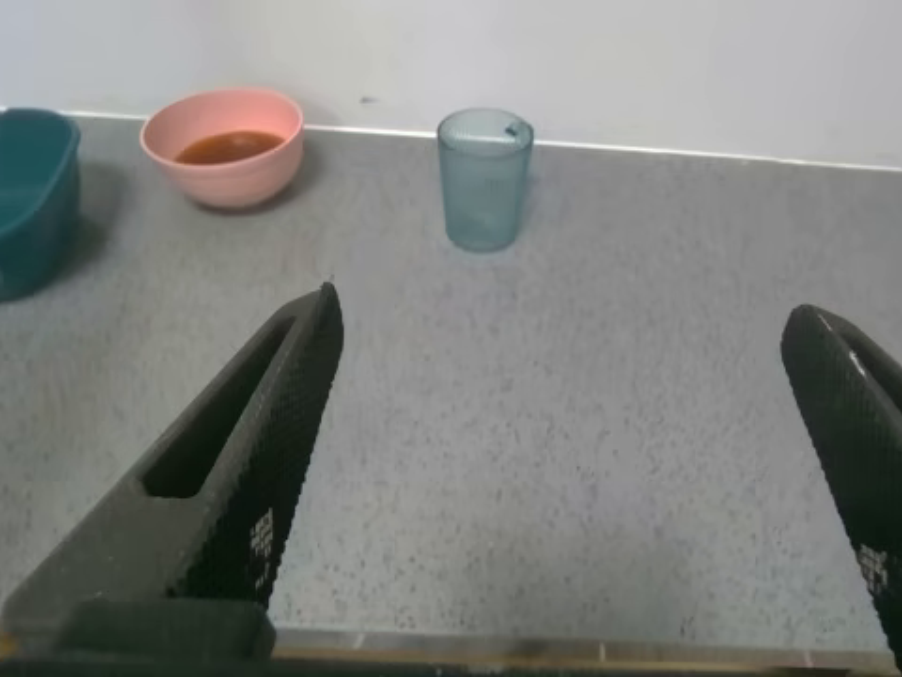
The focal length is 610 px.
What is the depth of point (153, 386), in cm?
46.4
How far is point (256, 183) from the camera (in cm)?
56.3
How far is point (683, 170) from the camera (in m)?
0.71
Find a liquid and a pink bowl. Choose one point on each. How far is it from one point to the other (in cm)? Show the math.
Liquid: pixel (228, 147), depth ≈ 62.5 cm
Pink bowl: pixel (233, 185), depth ≈ 55.3 cm
Offset in the image plane ≈ 7.0 cm
Depth offset = 62.5 - 55.3 = 7.2 cm
Distance = sqrt(offset in the image plane^2 + depth offset^2) = sqrt(7.0^2 + 7.2^2) = 10.0 cm
